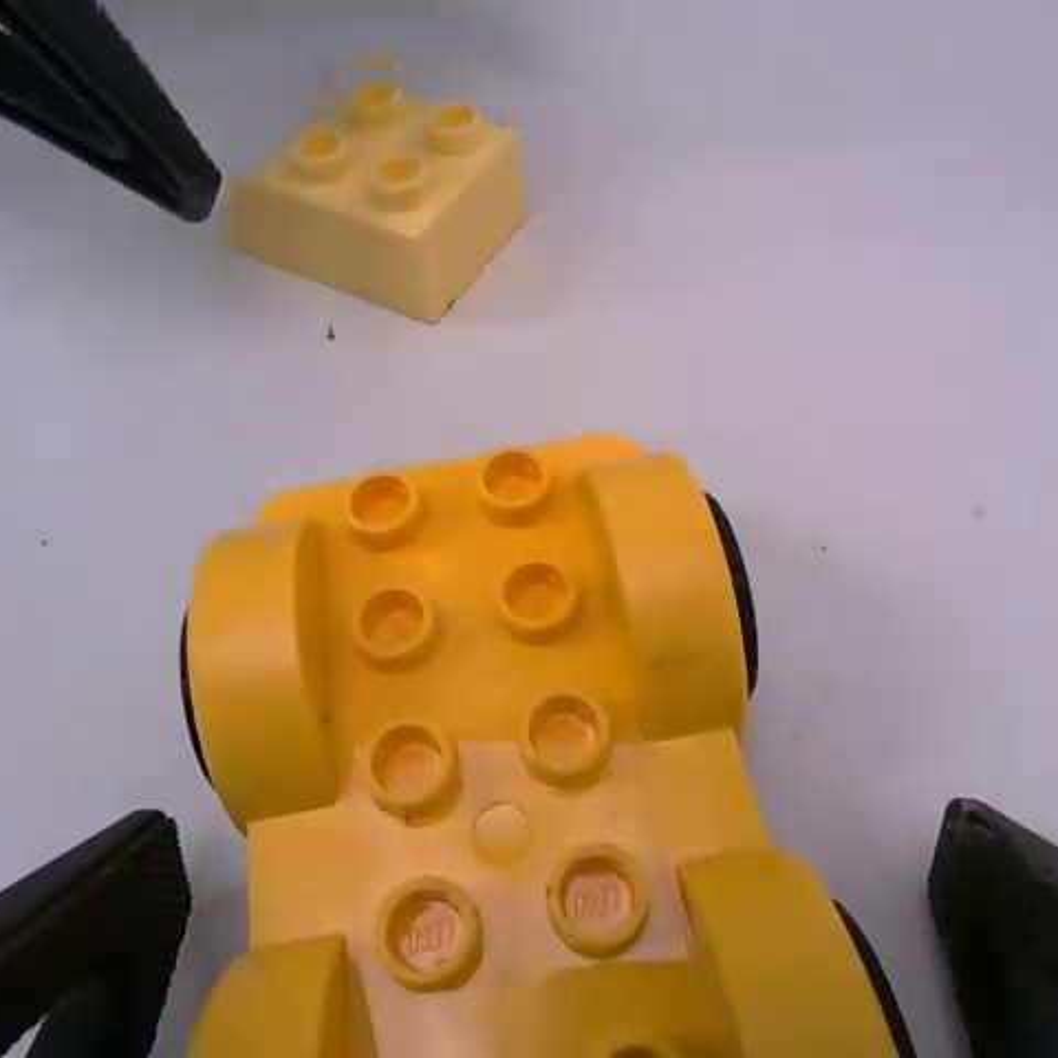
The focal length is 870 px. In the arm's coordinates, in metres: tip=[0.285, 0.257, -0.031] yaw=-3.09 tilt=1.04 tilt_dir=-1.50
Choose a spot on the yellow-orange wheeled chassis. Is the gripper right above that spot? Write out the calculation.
Yellow-orange wheeled chassis: pixel (459, 640)
Where the gripper would land: (555, 856)
Error right in the picture ≈ -0.009 m
Error up in the picture ≈ 0.018 m
Picture right, in the arm's axes = (cos(yaw), sin(yaw)) = (cos(-3.09), sin(-3.09)) = (-0.999, -0.052)
Picture up, in the arm's axes = (-sin(yaw), cos(yaw)) = (0.052, -0.999)
Move = error right × picture right + error up × picture up = -0.009 × (-0.999, -0.052) + 0.018 × (0.052, -0.999) = (0.010, -0.018) m
New position = tip + move = (0.285, 0.257) + (0.010, -0.018) = (0.295, 0.239) m
Distance to move = √(0.010² + (-0.018)²) = 0.021 m
Lined up (within 0.02 m)? 0.021 ≥ 0.02, so no
